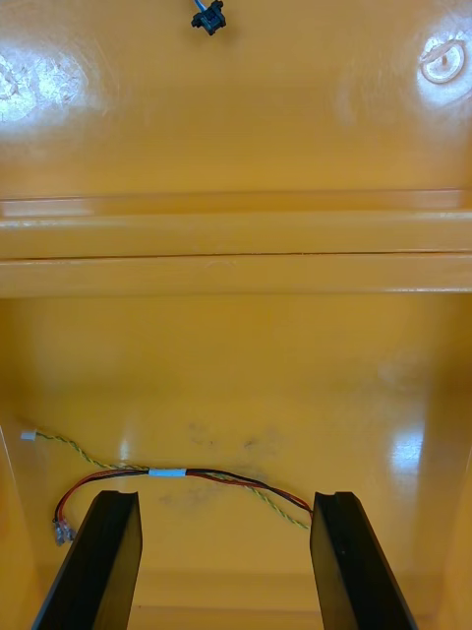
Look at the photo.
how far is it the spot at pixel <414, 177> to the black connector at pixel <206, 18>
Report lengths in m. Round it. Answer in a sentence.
The vector from the spot at pixel <414, 177> to the black connector at pixel <206, 18> has a length of 0.12 m.

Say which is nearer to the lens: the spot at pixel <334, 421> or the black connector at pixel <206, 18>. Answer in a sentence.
Measured from the camera, the closer of the spot at pixel <334, 421> and the black connector at pixel <206, 18> is the black connector at pixel <206, 18>.

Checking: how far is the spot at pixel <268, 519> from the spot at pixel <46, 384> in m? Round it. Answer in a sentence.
Going straight from the spot at pixel <268, 519> to the spot at pixel <46, 384> covers 0.17 m.

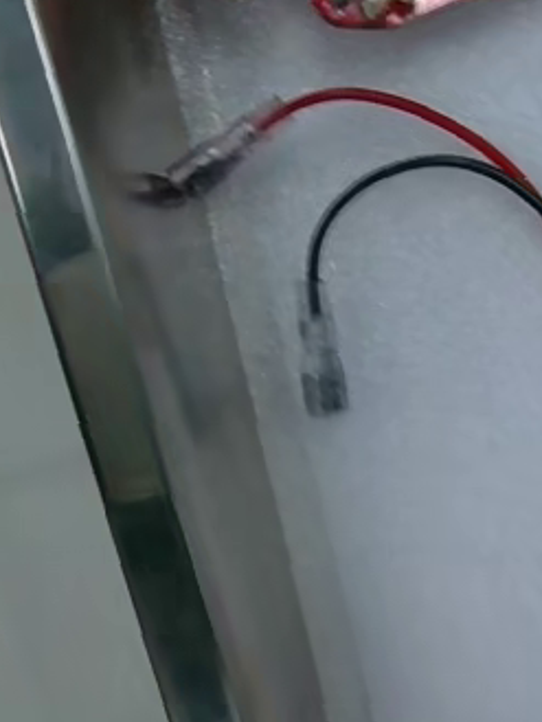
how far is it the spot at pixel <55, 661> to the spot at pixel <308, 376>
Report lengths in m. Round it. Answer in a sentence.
The vector from the spot at pixel <55, 661> to the spot at pixel <308, 376> has a length of 0.08 m.

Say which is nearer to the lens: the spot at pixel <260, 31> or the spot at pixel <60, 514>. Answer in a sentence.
Measured from the camera, the closer of the spot at pixel <260, 31> and the spot at pixel <60, 514> is the spot at pixel <260, 31>.

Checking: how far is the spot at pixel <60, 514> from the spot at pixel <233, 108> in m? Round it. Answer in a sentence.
Going straight from the spot at pixel <60, 514> to the spot at pixel <233, 108> covers 0.08 m.

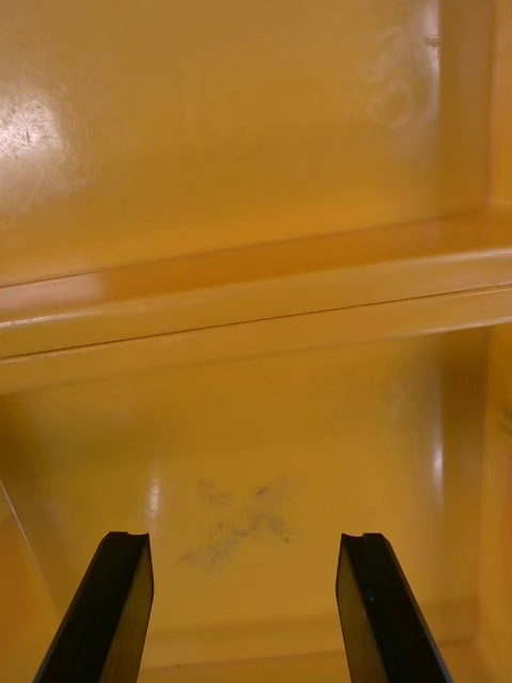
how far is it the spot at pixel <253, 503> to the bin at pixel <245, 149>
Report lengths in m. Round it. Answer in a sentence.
The vector from the spot at pixel <253, 503> to the bin at pixel <245, 149> has a length of 0.20 m.

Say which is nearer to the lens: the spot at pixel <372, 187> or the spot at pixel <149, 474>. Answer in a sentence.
Measured from the camera, the closer of the spot at pixel <372, 187> and the spot at pixel <149, 474> is the spot at pixel <372, 187>.

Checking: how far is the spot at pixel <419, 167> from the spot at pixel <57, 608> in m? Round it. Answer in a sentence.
Going straight from the spot at pixel <419, 167> to the spot at pixel <57, 608> covers 0.36 m.

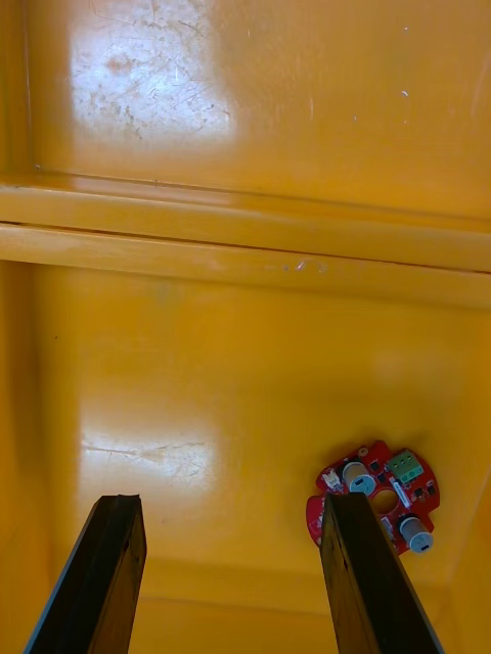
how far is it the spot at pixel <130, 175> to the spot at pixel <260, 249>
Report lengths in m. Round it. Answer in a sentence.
The vector from the spot at pixel <130, 175> to the spot at pixel <260, 249> has a length of 0.10 m.

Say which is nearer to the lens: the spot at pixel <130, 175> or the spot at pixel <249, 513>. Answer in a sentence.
Measured from the camera, the closer of the spot at pixel <130, 175> and the spot at pixel <249, 513> is the spot at pixel <130, 175>.

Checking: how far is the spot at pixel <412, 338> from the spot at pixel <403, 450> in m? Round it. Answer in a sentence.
Going straight from the spot at pixel <412, 338> to the spot at pixel <403, 450> covers 0.07 m.

